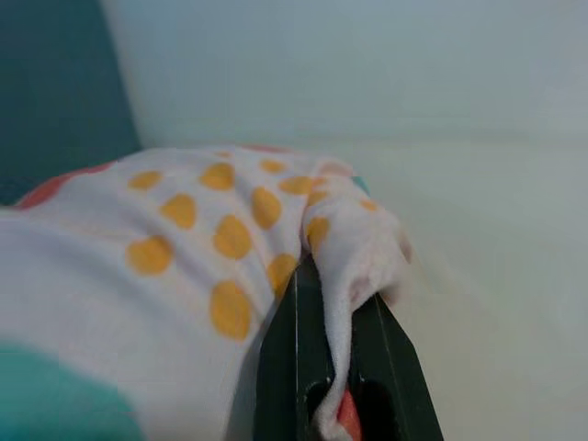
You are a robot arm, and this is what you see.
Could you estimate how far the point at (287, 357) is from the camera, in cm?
Somewhere near 6.6 centimetres.

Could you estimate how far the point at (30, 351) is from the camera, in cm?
Somewhere near 6.4 centimetres.

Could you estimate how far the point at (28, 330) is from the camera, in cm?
Somewhere near 6.6 centimetres.

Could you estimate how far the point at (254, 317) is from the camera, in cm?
Somewhere near 8.8 centimetres.

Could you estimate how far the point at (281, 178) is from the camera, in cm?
Somewhere near 12.8 centimetres.

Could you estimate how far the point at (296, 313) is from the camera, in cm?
Somewhere near 7.4 centimetres.

